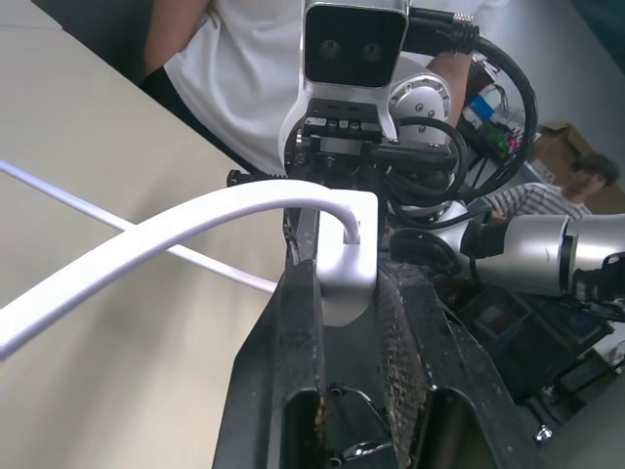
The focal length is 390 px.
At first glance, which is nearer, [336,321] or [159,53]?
[336,321]

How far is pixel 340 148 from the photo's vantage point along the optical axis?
184 mm

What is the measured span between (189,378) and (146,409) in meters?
0.036

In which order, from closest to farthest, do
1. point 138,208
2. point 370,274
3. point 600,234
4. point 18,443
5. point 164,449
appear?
1. point 370,274
2. point 18,443
3. point 164,449
4. point 600,234
5. point 138,208

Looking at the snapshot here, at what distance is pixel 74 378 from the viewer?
19.5 cm

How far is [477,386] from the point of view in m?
0.060

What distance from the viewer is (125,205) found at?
0.328 m

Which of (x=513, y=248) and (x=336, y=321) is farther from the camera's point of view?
(x=513, y=248)

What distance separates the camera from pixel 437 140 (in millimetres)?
248

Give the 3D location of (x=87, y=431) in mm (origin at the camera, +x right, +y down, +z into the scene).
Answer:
(-108, 94, 183)

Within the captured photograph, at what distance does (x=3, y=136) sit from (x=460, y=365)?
0.347m

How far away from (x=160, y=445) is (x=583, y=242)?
0.974 feet

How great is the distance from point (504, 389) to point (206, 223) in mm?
55

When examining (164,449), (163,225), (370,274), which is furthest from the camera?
(164,449)

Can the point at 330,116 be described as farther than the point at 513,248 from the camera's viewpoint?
No

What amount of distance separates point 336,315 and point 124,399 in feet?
0.543

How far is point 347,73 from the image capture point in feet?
0.573

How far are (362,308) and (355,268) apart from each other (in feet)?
0.042

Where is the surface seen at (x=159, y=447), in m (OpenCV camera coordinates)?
(-0.081, 0.113, 0.202)

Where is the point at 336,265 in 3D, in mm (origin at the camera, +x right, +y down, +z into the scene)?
(6, 7, 92)

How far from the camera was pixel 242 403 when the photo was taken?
0.193 ft

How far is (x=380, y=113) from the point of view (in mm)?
194

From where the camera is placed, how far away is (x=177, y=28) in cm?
64.3
